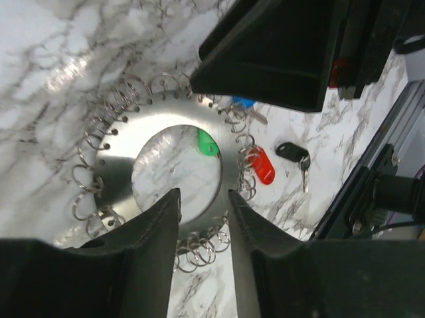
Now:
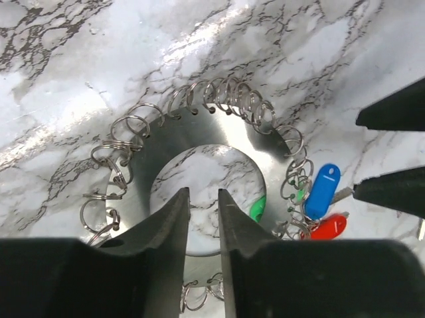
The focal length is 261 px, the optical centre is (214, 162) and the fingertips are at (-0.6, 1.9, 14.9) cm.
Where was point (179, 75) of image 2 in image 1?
[66, 51]
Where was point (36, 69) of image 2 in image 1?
out of view
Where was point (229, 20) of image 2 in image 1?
[110, 1]
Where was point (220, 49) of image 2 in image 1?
[106, 28]
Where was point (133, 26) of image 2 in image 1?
out of view
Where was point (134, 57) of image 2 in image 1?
[10, 30]
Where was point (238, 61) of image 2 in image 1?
[125, 40]
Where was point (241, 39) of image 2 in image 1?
[125, 20]
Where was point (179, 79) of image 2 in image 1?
[67, 56]
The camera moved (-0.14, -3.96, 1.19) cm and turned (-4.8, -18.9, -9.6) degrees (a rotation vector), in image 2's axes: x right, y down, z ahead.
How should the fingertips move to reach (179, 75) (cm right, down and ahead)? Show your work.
Match in image 1: (66, 51)
Lens distortion: small
Corrected for the turn = (66, 51) rotated by (4.8, 18.9, 9.6) degrees = (181, 23)
Parallax in y = 23 − 75 = -52 px
Pixels from centre = 23 − 162 = -139 px
Depth = (focal length × move down − pixels from centre × move ahead) ÷ parallax = (261 × (-3.96) − (-139) × 1.19) ÷ (-52) = (-1033.56 − (-165.41)) ÷ (-52) = -868.15 ÷ (-52) = 16.7 cm
Right of the camera = (x − centre x) × depth ÷ focal length = (179 − 214) × 16.7 ÷ 261 = -2.2 cm
Down from the camera = (y − centre y) × depth ÷ focal length = (75 − 162) × 16.7 ÷ 261 = -5.6 cm
From the fingertips = (right, down, depth) − fingertips = (-2.2, -5.6, 16.7) − (-0.6, 1.9, 14.9) = (-1.6, -7.5, 1.8) cm
Is that point where the fingertips would close? no
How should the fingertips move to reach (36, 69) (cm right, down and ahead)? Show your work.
Match in image 1: out of view, so can't triangulate
Depth by eye ≈ 14.0 cm
Right of the camera ≈ -9.7 cm
Down from the camera ≈ -5.1 cm
From the fingertips = (right, down, depth) − fingertips = (-9.7, -5.1, 14.0) − (-0.6, 1.9, 14.9) = (-9.1, -7.0, -0.9) cm
Is that point where the fingertips would close? no
